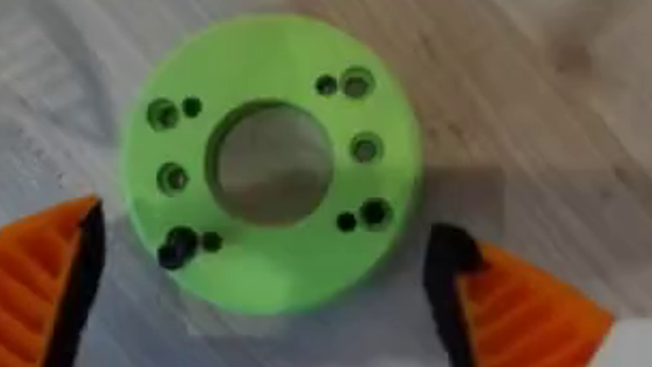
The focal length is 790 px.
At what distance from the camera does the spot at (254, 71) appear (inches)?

The camera is 8.9 inches from the spot at (254, 71).

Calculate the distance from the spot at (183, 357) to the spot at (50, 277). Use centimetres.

They're about 8.0 centimetres apart.

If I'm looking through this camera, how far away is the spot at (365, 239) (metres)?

It's roughly 0.226 metres from the lens.

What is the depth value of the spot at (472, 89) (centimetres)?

About 24.6 centimetres.

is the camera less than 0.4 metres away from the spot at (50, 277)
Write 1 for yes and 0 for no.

1

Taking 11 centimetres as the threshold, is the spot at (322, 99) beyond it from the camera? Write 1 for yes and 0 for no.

1

